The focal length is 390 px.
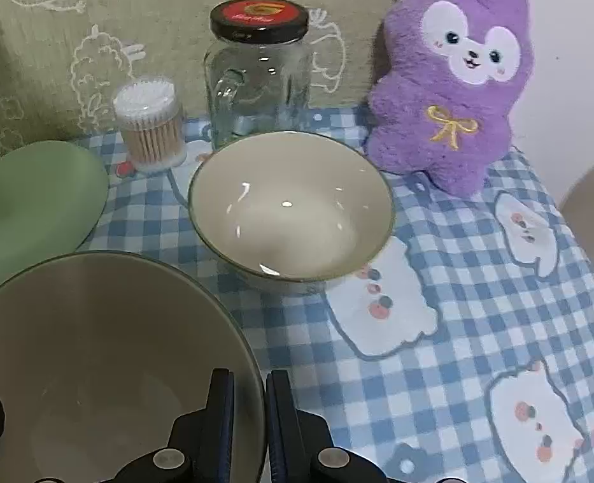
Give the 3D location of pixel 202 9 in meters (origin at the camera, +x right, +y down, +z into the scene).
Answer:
(-0.075, -0.206, 0.294)

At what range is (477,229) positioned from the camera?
0.328m

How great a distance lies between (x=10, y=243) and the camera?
255 mm

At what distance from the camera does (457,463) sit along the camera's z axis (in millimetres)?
209

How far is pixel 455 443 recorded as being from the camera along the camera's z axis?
21.7cm

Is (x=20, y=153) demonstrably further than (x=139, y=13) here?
Yes

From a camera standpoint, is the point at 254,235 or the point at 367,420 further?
the point at 254,235

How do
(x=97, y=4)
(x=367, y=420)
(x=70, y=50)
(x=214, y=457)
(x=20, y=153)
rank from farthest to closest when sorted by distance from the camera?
(x=20, y=153)
(x=70, y=50)
(x=97, y=4)
(x=367, y=420)
(x=214, y=457)

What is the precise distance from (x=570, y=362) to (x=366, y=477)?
29.5 centimetres

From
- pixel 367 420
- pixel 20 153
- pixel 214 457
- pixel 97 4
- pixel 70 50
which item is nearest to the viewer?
pixel 214 457

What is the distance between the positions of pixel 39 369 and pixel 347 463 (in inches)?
5.26

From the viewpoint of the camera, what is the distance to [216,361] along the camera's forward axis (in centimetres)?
12.6

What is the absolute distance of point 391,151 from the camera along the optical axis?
338mm

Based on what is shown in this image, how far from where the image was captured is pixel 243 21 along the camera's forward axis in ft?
0.784

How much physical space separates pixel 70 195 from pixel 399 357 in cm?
28.7

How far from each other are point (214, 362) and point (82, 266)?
63 mm

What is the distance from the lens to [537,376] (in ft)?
0.819

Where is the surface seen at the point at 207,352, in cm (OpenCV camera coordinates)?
(-3.0, 3.8, 12.9)

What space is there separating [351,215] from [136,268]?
0.167m

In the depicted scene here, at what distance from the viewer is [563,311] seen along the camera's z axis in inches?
11.30

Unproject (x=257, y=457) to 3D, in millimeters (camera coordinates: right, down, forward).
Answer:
(-10, 63, 102)

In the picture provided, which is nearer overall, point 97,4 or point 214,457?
point 214,457

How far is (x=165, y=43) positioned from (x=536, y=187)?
40.2 cm
